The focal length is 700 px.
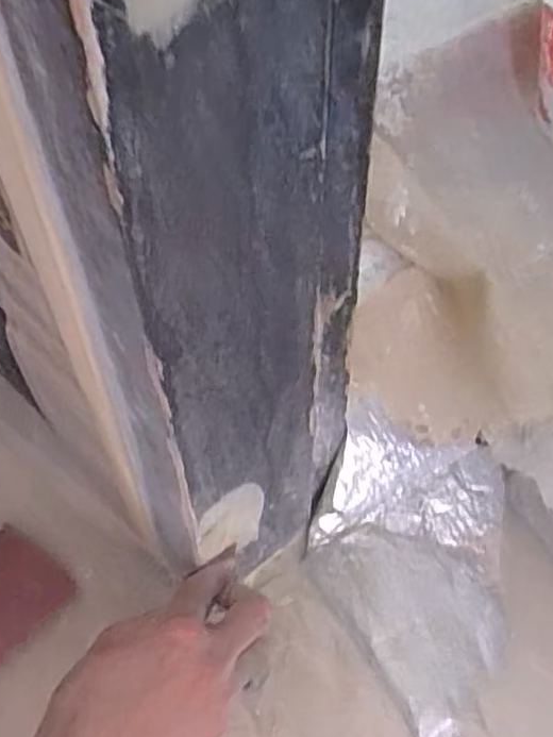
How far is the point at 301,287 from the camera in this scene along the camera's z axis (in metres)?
0.325

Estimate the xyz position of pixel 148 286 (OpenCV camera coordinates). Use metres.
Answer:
(-0.046, -0.028, 0.256)

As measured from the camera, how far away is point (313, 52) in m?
0.253

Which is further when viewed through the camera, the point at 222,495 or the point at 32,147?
the point at 222,495

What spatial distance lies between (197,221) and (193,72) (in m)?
0.049

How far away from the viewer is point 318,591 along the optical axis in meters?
0.465

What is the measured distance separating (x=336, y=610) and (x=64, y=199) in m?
0.318

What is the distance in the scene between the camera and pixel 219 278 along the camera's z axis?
0.913 feet

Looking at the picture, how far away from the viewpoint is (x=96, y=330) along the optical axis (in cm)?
30.8

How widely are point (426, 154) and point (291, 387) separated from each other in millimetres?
501

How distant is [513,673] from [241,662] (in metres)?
0.182

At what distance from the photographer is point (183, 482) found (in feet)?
1.151

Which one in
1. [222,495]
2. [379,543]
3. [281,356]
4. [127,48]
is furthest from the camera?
[379,543]

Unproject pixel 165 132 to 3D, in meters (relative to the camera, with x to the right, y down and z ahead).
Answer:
(-0.034, -0.071, 0.224)

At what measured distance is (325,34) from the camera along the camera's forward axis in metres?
0.256

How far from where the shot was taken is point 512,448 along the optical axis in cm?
41.9

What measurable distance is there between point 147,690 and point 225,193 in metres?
0.232

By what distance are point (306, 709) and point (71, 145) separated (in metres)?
0.348

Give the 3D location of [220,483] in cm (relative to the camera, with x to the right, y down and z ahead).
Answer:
(-3.0, 6.3, 37.3)

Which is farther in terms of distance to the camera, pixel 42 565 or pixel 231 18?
pixel 42 565

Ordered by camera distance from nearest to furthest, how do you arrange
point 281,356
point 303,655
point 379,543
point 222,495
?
point 281,356 → point 222,495 → point 303,655 → point 379,543

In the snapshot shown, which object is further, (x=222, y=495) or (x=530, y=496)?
(x=530, y=496)

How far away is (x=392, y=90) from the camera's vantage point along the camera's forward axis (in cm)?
80.9
